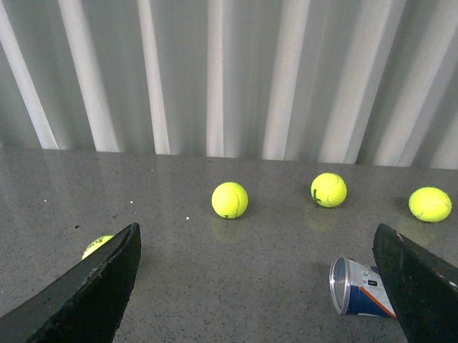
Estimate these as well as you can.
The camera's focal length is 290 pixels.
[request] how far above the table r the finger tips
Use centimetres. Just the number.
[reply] 27.9
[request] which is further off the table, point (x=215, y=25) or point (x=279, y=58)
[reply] point (x=215, y=25)
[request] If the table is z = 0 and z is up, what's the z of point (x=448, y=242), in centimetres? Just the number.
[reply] 0.0
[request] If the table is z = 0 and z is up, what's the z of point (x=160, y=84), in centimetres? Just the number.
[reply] 18.4
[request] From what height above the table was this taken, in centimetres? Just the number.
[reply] 34.9
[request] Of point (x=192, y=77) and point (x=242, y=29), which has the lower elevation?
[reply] point (x=192, y=77)
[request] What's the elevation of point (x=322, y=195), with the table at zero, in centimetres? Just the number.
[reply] 3.4
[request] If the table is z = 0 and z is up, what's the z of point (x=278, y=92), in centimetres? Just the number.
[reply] 17.9
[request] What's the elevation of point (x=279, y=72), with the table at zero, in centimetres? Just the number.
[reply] 22.3
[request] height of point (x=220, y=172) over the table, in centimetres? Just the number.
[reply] 0.0
